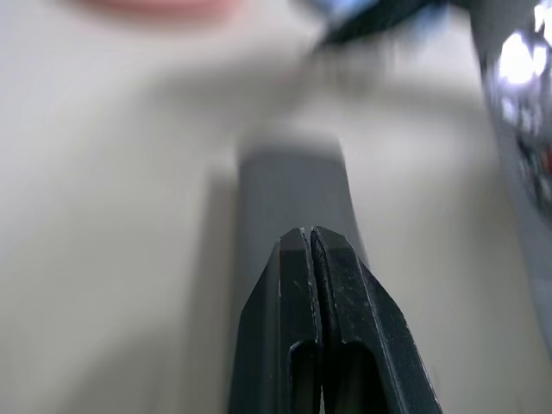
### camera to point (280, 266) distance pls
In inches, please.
2.8 in.

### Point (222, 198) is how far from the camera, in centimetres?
19.2 cm.

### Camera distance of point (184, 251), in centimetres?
16.6 cm.

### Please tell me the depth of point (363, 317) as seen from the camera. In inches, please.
2.4 in.

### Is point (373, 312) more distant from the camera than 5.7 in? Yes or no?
No.

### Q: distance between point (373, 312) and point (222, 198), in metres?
0.141 m.

